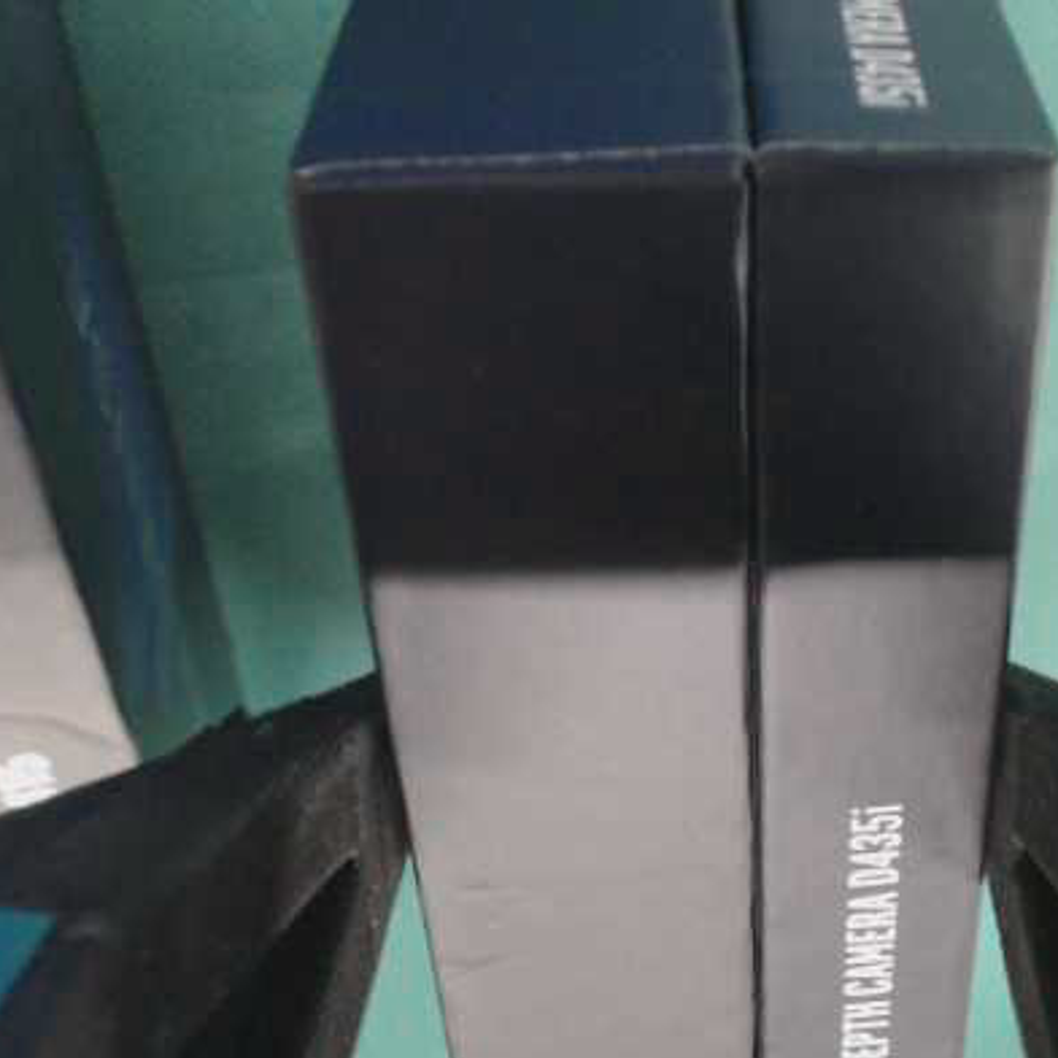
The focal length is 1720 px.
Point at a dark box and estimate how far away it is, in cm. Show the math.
Location: (681, 538)
Opposite edges: (373, 611), (1010, 611)
Span in pixels = 1010 - 373 = 637 px
Physical span: about 5.1 cm
Depth = focal length * physical span / span in pixels = 1720 * 5.1 / 637 = 13.8 cm
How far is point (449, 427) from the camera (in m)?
0.126
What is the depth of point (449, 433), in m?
0.126
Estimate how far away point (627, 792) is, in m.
0.149
